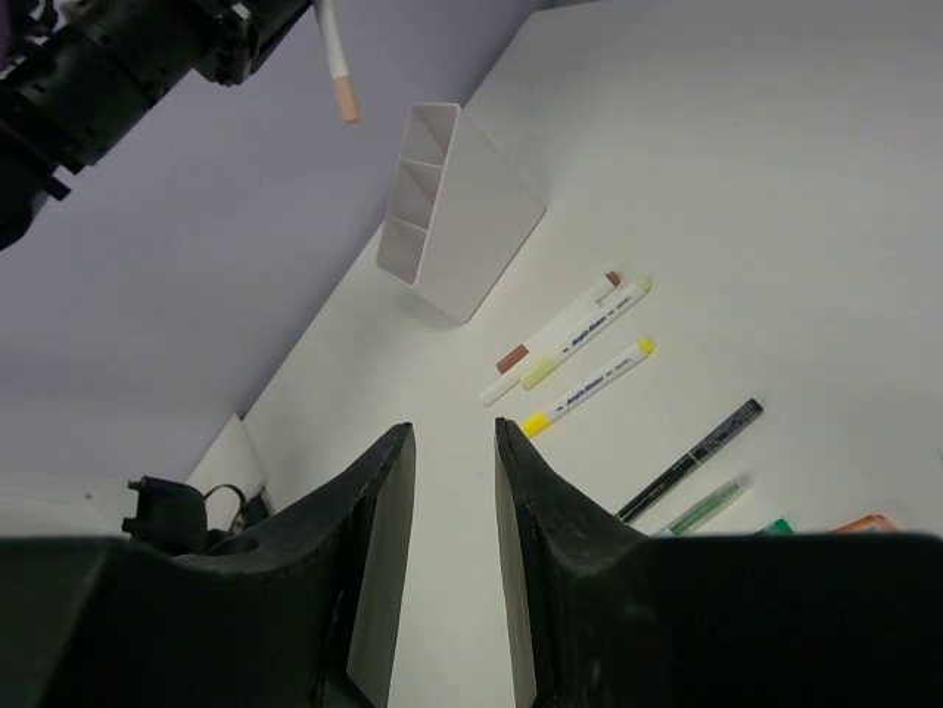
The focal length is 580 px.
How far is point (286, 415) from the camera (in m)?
0.71
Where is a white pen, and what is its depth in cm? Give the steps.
Position in the image: (624, 298)
Opposite edges: (522, 383), (646, 279)
Apparent size = √((646 - 522)² + (383 - 279)²) = 162 px
Real size ≈ 12.4 cm
Depth = focal length × real size / apparent size = 580 × 12.4 / 162 = 44.4 cm
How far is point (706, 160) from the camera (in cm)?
45.0
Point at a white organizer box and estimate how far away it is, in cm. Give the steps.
Position in the image: (463, 213)
Opposite edges: (397, 277), (491, 143)
Apparent size = √((491 - 397)² + (277 - 143)²) = 164 px
Real size ≈ 14.9 cm
Depth = focal length × real size / apparent size = 580 × 14.9 / 164 = 52.7 cm
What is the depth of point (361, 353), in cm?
66.1
